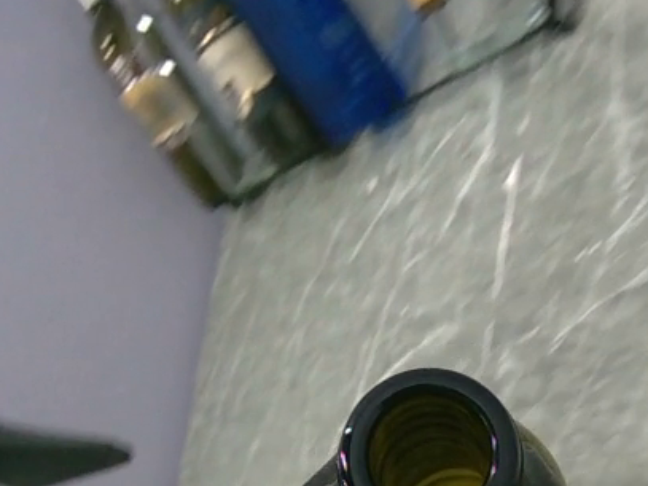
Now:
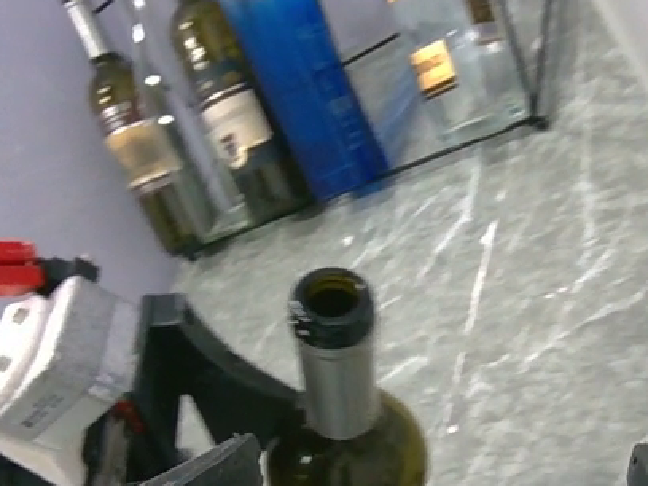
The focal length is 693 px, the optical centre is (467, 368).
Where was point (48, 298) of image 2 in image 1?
moved
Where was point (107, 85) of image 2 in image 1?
[108, 35]
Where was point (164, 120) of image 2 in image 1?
[166, 69]
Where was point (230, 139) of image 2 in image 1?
[230, 86]
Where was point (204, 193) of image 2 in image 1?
[225, 141]
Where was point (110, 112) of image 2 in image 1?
[117, 66]
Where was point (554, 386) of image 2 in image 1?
[588, 370]
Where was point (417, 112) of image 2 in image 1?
[431, 18]
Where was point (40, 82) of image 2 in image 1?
[48, 41]
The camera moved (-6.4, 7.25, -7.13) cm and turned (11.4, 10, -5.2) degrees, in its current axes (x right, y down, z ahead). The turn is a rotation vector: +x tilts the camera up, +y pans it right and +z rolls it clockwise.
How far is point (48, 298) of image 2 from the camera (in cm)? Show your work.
Same point in image 1: it moved, so can't triangulate
Estimated depth ≈ 22.2 cm
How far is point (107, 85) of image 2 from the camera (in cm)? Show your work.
Same point in image 1: (108, 35)
Lens distortion: small
Corrected for the turn = (108, 35) rotated by (-11.4, -10, 5.2) degrees = (4, 130)
Shift in x = 4 - 107 = -103 px
Pixels from centre = 4 - 467 = -463 px
Depth = (focal length · move right - pixels from centre · move ahead) / shift = (693 · (-6.4) - (-463) · (-7.13)) / (-103) = (-4435.2 - 3301.19) / (-103) = -7736.39 / (-103) = 75.1 cm
